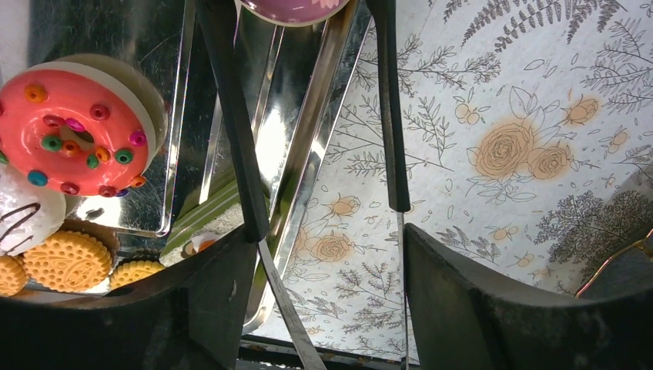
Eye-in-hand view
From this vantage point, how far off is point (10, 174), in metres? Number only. 0.165
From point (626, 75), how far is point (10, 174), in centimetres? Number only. 36.1
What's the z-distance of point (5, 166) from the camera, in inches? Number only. 6.5
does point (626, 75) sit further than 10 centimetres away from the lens yep
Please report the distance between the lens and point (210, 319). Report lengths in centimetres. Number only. 9.2
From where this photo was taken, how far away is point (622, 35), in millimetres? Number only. 199
